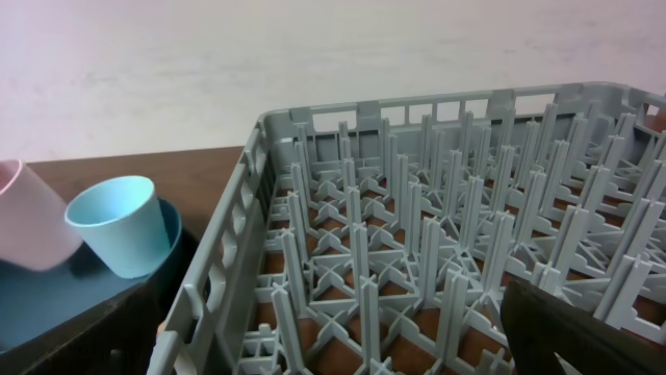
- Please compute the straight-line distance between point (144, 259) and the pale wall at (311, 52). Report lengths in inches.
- Roughly 15.2 in.
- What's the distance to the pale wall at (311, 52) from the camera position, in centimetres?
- The pale wall at (311, 52) sits about 54.0 cm away.
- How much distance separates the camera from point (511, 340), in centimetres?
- Its depth is about 8.5 cm.
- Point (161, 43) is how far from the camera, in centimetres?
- That's 53.7 cm.
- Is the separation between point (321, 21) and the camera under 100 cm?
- yes
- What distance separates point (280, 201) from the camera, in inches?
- Depth: 16.9 in.
